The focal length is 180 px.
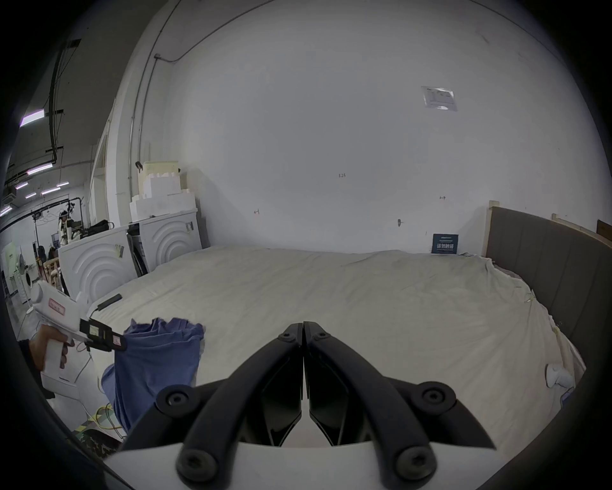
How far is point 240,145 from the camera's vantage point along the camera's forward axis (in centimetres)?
121.6

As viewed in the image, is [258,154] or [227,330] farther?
[258,154]

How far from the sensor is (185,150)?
4.746ft

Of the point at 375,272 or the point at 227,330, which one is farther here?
the point at 375,272

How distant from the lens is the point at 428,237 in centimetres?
93.7

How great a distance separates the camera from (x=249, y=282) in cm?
75.4

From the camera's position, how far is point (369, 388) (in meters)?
0.05

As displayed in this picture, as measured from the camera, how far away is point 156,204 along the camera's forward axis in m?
1.06

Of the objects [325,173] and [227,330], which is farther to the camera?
[325,173]

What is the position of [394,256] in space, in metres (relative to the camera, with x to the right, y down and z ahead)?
(0.487, 0.061, 0.919)

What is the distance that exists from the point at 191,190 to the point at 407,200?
1.86 m

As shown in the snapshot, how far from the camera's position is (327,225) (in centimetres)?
115.1

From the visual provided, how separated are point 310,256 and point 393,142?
833 millimetres

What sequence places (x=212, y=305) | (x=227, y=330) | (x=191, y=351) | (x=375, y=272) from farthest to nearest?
(x=375, y=272)
(x=212, y=305)
(x=227, y=330)
(x=191, y=351)

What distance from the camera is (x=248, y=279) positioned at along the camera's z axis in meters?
0.78

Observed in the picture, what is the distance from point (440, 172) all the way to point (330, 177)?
679 millimetres

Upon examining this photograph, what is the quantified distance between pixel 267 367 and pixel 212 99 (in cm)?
198.5

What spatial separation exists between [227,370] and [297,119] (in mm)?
1321

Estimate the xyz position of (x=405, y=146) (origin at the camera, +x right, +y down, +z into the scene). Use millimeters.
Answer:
(574, -571, 847)

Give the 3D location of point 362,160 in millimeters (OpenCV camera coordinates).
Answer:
(333, -501, 964)

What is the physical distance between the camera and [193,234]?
138.8 centimetres

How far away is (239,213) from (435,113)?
5.128 ft

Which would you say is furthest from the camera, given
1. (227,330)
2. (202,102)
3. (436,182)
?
(202,102)
